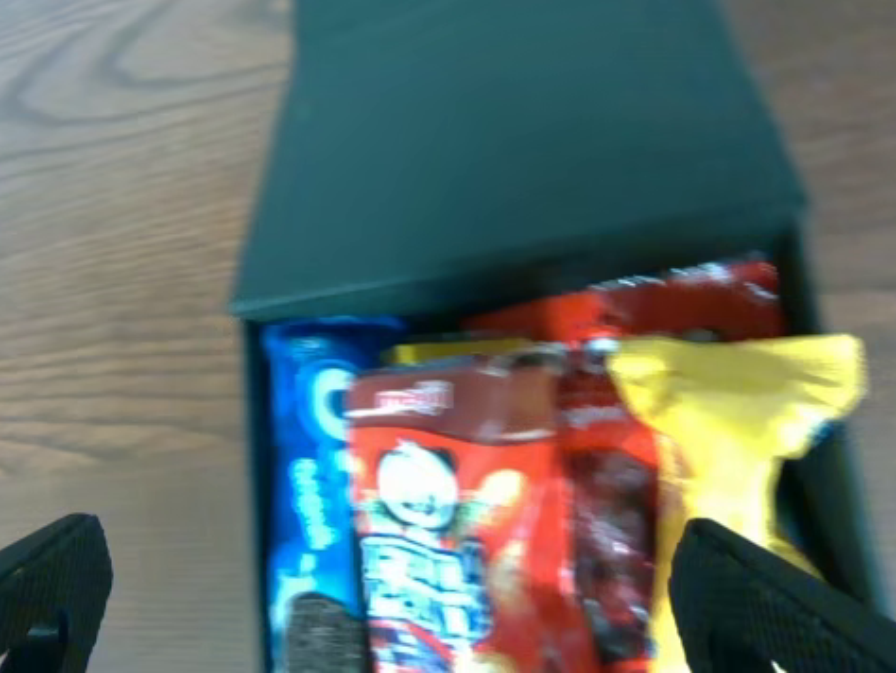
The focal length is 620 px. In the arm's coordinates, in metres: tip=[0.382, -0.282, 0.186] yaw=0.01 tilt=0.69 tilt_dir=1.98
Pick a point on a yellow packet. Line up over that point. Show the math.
Yellow packet: pixel (734, 401)
Where the gripper would land: (472, 501)
Gap right in the image ≈ 0.071 m
Gap up in the image ≈ 0.028 m
Image right, in the arm's axes = (cos(yaw), sin(yaw)) = (cos(0.01), sin(0.01)) = (1.000, 0.010)
Image up, in the arm's axes = (-sin(yaw), cos(yaw)) = (-0.010, 1.000)
Move = gap right × image right + gap up × image up = 0.071 × (1.000, 0.010) + 0.028 × (-0.010, 1.000) = (0.071, 0.029) m
New position = tip + move = (0.382, -0.282) + (0.071, 0.029) = (0.453, -0.253) m
Length of the move = √(0.071² + 0.029²) = 0.077 m
Lined up already (within 0.02 m)? 0.077 ≥ 0.02, so no
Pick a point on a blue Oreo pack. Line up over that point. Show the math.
Blue Oreo pack: pixel (318, 348)
Where the gripper would land: (472, 501)
Gap right in the image ≈ -0.065 m
Gap up in the image ≈ 0.052 m
Image right, in the arm's axes = (cos(yaw), sin(yaw)) = (cos(0.01), sin(0.01)) = (1.000, 0.010)
Image up, in the arm's axes = (-sin(yaw), cos(yaw)) = (-0.010, 1.000)
Move = gap right × image right + gap up × image up = -0.065 × (1.000, 0.010) + 0.052 × (-0.010, 1.000) = (-0.066, 0.051) m
New position = tip + move = (0.382, -0.282) + (-0.066, 0.051) = (0.316, -0.231) m
Length of the move = √((-0.066)² + 0.051²) = 0.083 m
Lined up already (within 0.02 m)? 0.083 ≥ 0.02, so no
